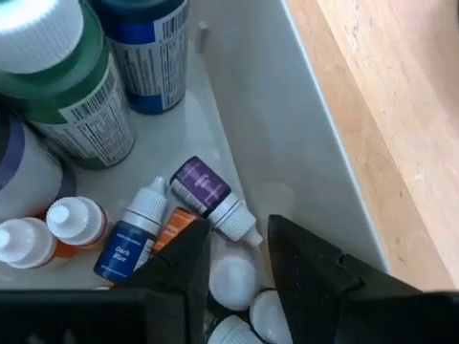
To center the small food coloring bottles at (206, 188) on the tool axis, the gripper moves 12 mm left and 5 mm up.
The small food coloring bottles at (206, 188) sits 127 mm from the camera.
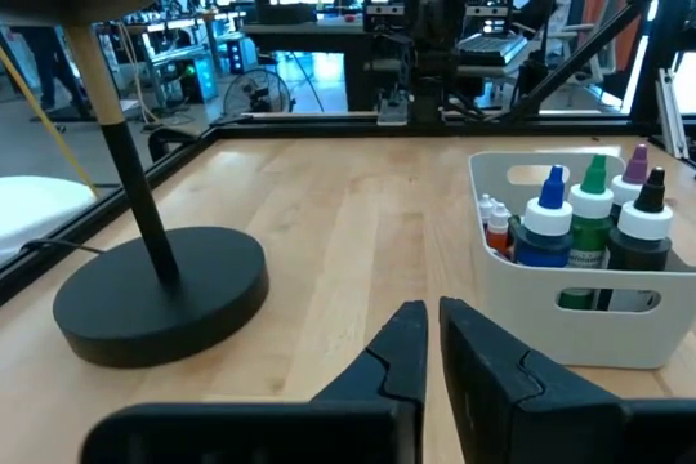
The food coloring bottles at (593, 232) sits 261 mm from the camera.
